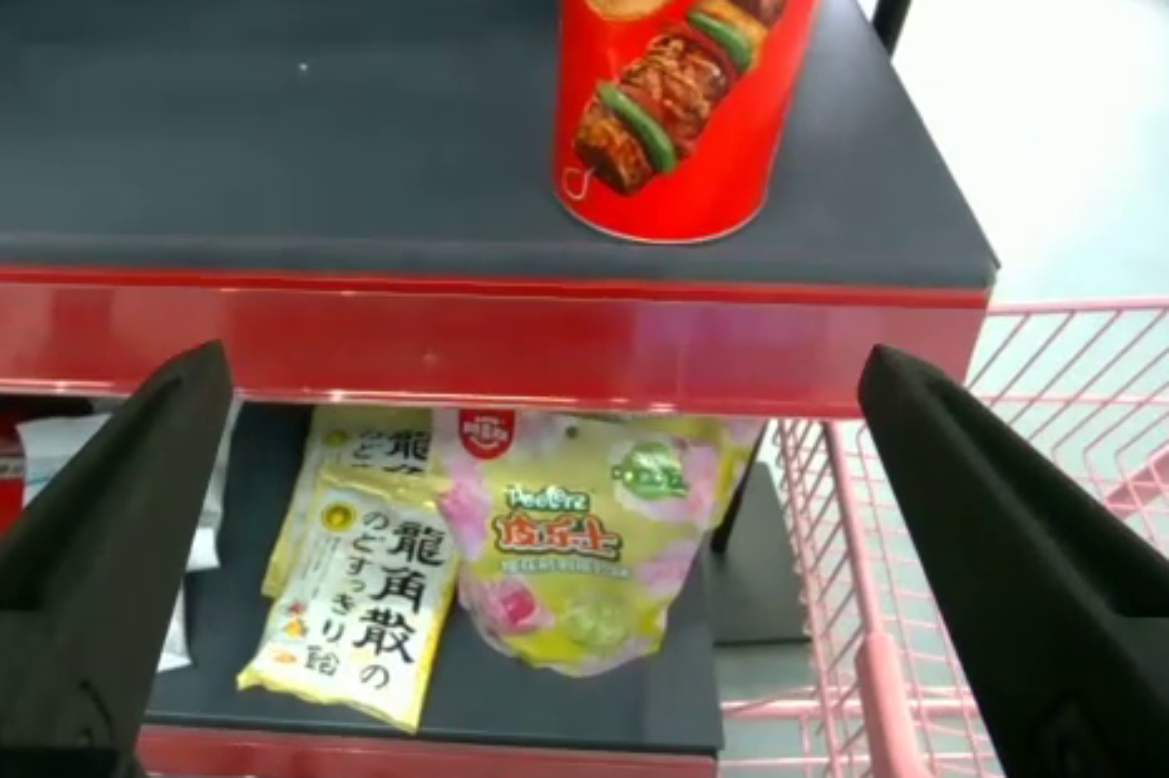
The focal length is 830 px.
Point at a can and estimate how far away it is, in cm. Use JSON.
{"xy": [686, 18], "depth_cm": 18.6}
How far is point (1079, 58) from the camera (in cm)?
218.8
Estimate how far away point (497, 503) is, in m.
0.499
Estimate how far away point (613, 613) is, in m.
0.526
